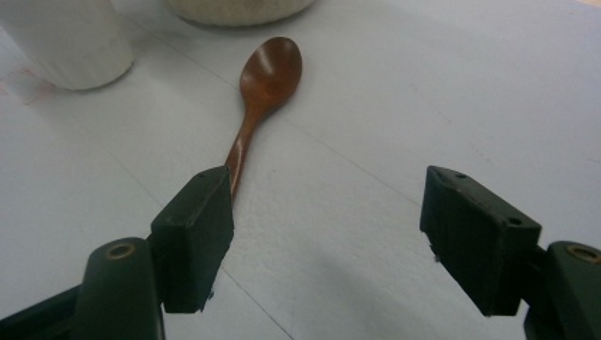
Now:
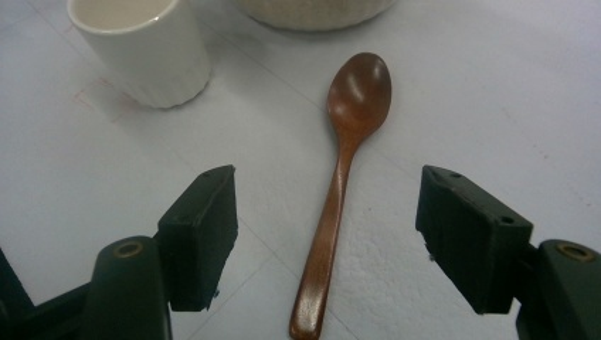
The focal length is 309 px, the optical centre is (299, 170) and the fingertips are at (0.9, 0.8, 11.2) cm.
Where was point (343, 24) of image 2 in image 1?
[263, 19]
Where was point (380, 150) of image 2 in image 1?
[290, 120]
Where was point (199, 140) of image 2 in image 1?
[112, 118]
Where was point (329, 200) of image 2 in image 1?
[228, 159]
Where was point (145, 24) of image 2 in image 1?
out of view
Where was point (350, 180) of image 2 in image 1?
[255, 144]
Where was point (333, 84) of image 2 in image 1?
[247, 64]
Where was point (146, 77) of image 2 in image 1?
[55, 51]
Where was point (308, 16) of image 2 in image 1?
[226, 8]
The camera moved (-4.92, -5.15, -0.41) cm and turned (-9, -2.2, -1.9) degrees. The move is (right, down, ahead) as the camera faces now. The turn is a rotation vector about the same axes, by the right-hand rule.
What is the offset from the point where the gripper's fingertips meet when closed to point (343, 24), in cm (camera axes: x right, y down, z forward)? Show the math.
Same point in image 1: (263, 19)
Lens distortion: small
With the camera's turn undone = (263, 19) rotated by (9, 2.2, 1.9) degrees = (278, -47)
Disparity in y = -47 - 24 = -71 px
Pixels from centre = -47 - 170 = -217 px
Depth = (focal length × move down - pixels from centre × move ahead) / disparity = (309 × (-5.15) - (-217) × (-0.41)) / (-71) = (-1591.35 - 88.97) / (-71) = -1680.32 / (-71) = 23.7 cm
Right of the camera = (x - centre x) × depth / focal length = (343 - 299) × 23.7 / 309 = 3.4 cm
Down from the camera = (y - centre y) × depth / focal length = (24 - 170) × 23.7 / 309 = -11.2 cm
From the fingertips = (right, down, depth) - fingertips = (3.4, -11.2, 23.7) - (0.9, 0.8, 11.2) = (2.5, -12.0, 12.5) cm
Is that point where the fingertips would close? no
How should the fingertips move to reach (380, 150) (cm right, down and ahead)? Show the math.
Same point in image 1: (290, 120)
Lens distortion: small
With the camera's turn undone = (290, 120) rotated by (9, 2.2, 1.9) degrees = (304, 68)
Disparity in y = 68 - 150 = -82 px
Pixels from centre = 68 - 170 = -102 px
Depth = (focal length × move down - pixels from centre × move ahead) / disparity = (309 × (-5.15) - (-102) × (-0.41)) / (-82) = (-1591.35 - 41.82) / (-82) = -1633.17 / (-82) = 19.9 cm
Right of the camera = (x - centre x) × depth / focal length = (380 - 299) × 19.9 / 309 = 5.2 cm
Down from the camera = (y - centre y) × depth / focal length = (150 - 170) × 19.9 / 309 = -1.3 cm
From the fingertips = (right, down, depth) - fingertips = (5.2, -1.3, 19.9) - (0.9, 0.8, 11.2) = (4.3, -2.1, 8.7) cm
Is that point where the fingertips would close? no
